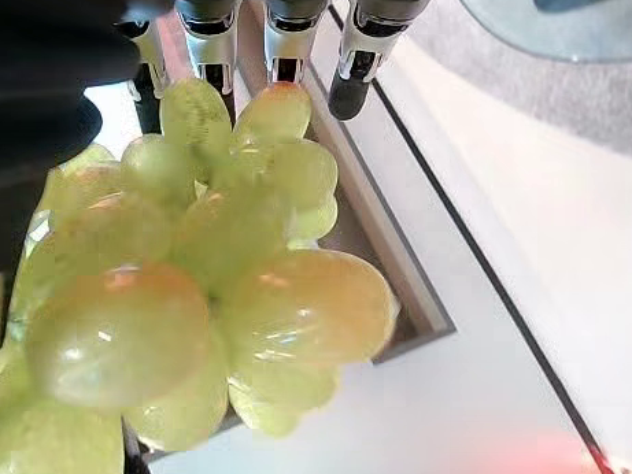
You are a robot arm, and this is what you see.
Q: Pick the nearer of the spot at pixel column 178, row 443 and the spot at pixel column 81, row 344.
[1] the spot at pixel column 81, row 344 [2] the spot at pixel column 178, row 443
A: [1] the spot at pixel column 81, row 344
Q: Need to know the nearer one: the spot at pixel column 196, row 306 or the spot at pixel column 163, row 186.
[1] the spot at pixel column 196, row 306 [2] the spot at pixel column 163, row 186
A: [1] the spot at pixel column 196, row 306
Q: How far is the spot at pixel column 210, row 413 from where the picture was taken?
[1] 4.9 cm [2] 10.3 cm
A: [2] 10.3 cm
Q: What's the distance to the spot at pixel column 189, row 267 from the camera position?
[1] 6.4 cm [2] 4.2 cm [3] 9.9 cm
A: [3] 9.9 cm
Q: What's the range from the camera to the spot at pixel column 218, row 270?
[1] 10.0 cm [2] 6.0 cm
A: [1] 10.0 cm
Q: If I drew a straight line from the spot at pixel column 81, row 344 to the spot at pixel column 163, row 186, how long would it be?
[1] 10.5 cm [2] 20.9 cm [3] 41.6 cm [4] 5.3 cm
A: [4] 5.3 cm
